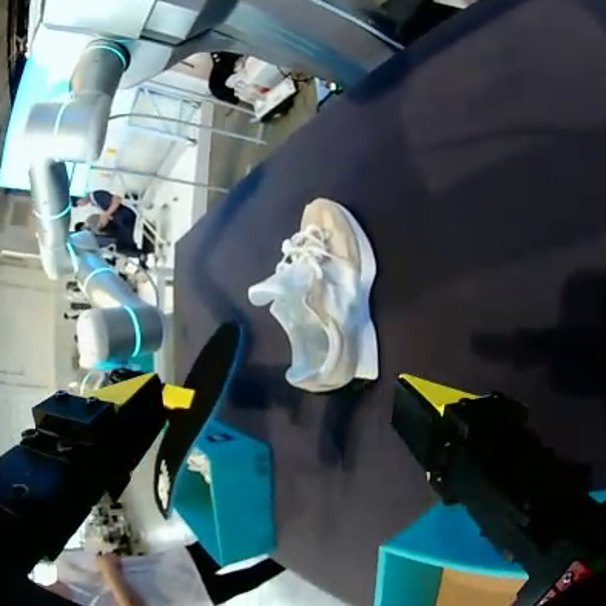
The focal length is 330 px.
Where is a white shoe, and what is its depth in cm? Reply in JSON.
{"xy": [318, 292], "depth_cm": 40.7}
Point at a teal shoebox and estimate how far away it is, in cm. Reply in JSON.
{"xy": [228, 515], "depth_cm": 50.6}
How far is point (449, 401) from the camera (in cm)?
7.4
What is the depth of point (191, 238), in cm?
113.6
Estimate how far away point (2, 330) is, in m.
4.954
